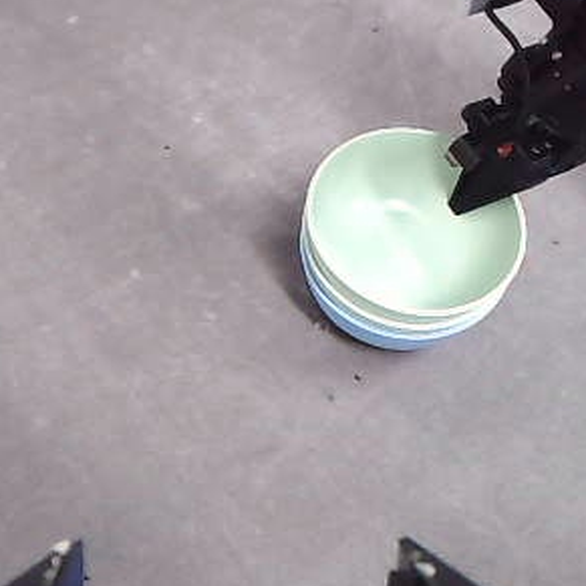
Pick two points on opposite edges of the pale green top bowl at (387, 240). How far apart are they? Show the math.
Physical span ~ 13.8 cm
Opposite edges: (327, 160), (491, 296)
Span in the image = sqrt((491 - 327)**2 + (296 - 160)**2) = 213 px
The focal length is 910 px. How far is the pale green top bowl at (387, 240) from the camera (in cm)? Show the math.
Depth = focal length * physical span / span in the image = 910 * 13.8 / 213 = 59.0 cm
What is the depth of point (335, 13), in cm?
80.0
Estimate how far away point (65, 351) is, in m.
0.60
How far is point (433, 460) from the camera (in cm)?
57.6
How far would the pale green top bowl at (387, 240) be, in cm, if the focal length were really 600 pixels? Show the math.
Depth = focal length * physical span / span in the image = 600 * 13.8 / 213 = 38.9 cm
